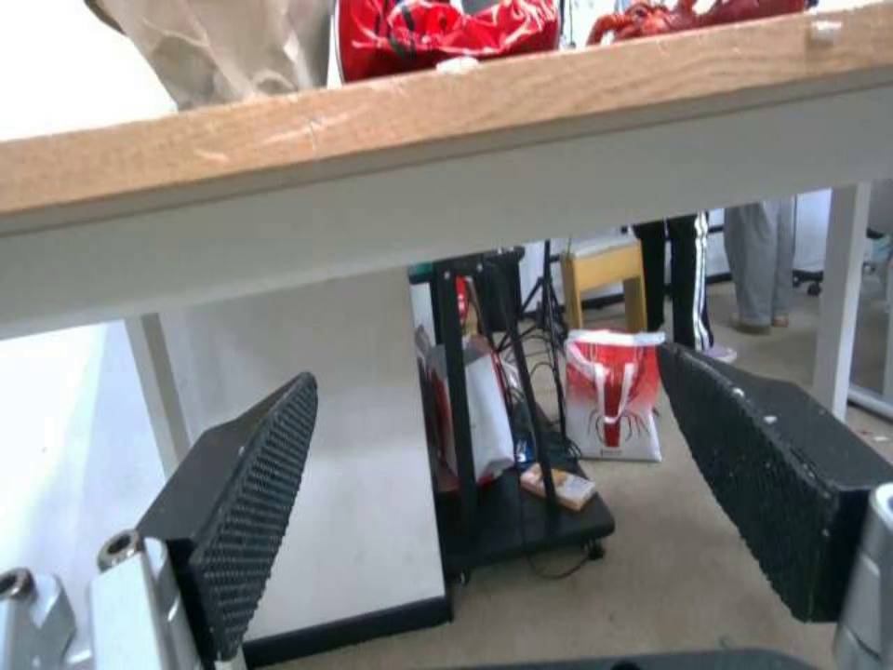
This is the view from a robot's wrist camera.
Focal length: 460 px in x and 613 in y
From the image, the width of the bag @ (612, 375) is estimated at 0.26 meters.
